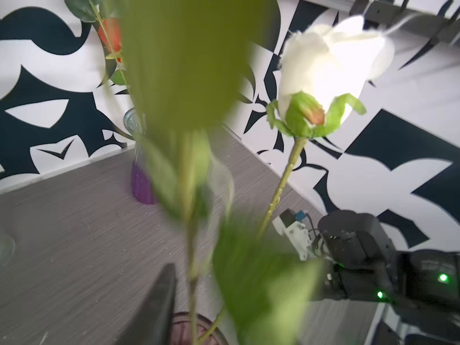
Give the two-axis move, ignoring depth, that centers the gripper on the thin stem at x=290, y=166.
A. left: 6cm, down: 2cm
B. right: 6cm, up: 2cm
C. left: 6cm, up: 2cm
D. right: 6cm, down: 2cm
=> B. right: 6cm, up: 2cm
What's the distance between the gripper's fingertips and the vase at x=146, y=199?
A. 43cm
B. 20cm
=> A. 43cm
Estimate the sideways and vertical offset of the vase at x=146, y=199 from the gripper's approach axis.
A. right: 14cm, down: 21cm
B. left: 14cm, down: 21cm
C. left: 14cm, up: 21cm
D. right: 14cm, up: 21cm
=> B. left: 14cm, down: 21cm
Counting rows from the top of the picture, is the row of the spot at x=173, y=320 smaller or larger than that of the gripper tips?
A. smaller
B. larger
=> B. larger
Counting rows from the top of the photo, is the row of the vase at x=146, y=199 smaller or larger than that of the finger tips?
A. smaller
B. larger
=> A. smaller
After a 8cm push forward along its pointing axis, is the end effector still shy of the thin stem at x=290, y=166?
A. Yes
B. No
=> B. No
